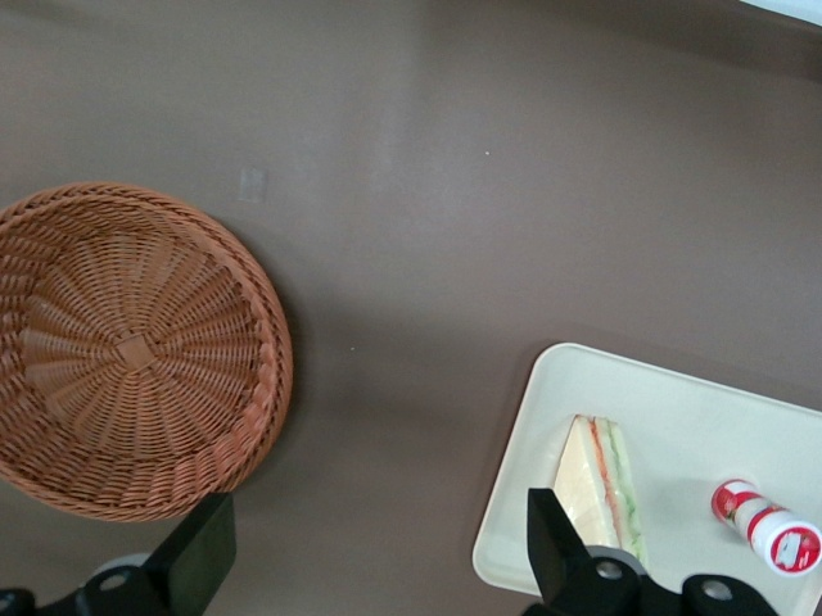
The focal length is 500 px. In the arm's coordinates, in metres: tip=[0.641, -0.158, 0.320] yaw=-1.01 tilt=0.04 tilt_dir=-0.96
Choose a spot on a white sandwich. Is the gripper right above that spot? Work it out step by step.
White sandwich: at (592, 487)
Going straight down, the gripper lands at: (388, 316)
Error right in the picture ~ 0.181 m
Error up in the picture ~ -0.149 m
Picture right, in the arm's axes = (cos(yaw), sin(yaw)) = (cos(-1.01), sin(-1.01)) = (0.532, -0.847)
Picture up, in the arm's axes = (-sin(yaw), cos(yaw)) = (0.847, 0.532)
Move = error right * picture right + error up * picture up = 0.181 * (0.532, -0.847) + (-0.149) * (0.847, 0.532) = (-0.030, -0.233) m
Goal = tip + move = (0.641, -0.158) + (-0.030, -0.233) = (0.611, -0.391) m
Distance to move = sqrt((-0.030)**2 + (-0.233)**2) = 0.235 m
Lined up (within 0.02 m)? 0.235 >= 0.02, so no
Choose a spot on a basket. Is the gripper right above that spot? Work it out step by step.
Basket: at (147, 356)
Going straight down, the gripper lands at: (388, 316)
Error right in the picture ~ -0.223 m
Error up in the picture ~ -0.030 m
Picture right, in the arm's axes = (cos(yaw), sin(yaw)) = (cos(-1.01), sin(-1.01)) = (0.532, -0.847)
Picture up, in the arm's axes = (-sin(yaw), cos(yaw)) = (0.847, 0.532)
Move = error right * picture right + error up * picture up = -0.223 * (0.532, -0.847) + (-0.030) * (0.847, 0.532) = (-0.144, 0.173) m
Goal = tip + move = (0.641, -0.158) + (-0.144, 0.173) = (0.497, 0.015) m
Distance to move = sqrt((-0.144)**2 + 0.173**2) = 0.225 m
Lined up (within 0.02 m)? 0.225 >= 0.02, so no
